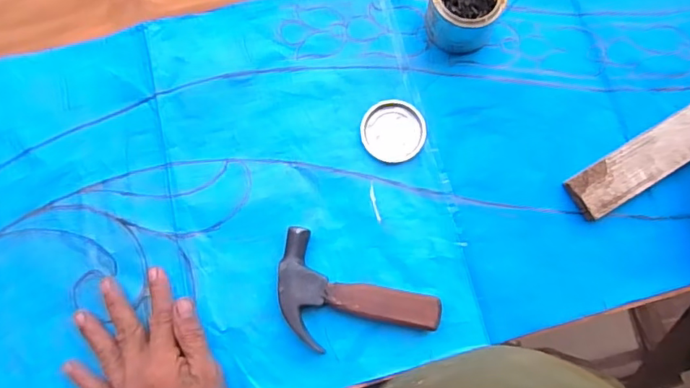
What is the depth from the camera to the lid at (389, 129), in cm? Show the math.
Opposite edges: (360, 132), (426, 132)
Actual size parallel to the image plane ~ 6.8 cm
Apparent size = 426 - 360 = 66 px
Focal length ~ 520 px
Depth = focal length * actual size / apparent size = 520 * 6.8 / 66 = 53.6 cm
